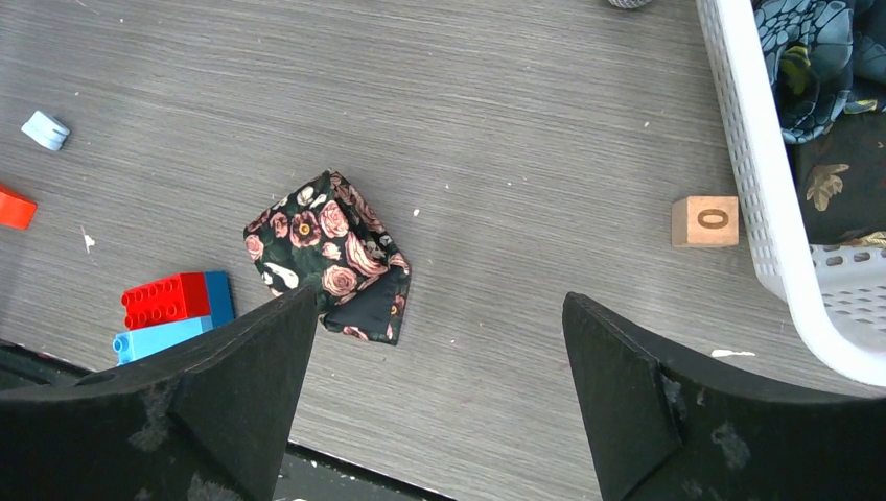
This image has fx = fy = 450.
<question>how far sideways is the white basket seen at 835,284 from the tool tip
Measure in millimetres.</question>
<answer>right 252 millimetres</answer>
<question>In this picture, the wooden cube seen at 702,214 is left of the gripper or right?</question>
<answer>right</answer>
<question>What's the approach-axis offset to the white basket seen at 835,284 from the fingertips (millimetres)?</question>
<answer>84 millimetres</answer>
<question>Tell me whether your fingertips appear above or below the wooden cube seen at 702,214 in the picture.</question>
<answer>below</answer>
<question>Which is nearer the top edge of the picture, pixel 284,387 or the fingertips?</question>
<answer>the fingertips</answer>
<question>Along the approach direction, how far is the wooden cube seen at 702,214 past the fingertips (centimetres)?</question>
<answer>11.3 centimetres</answer>
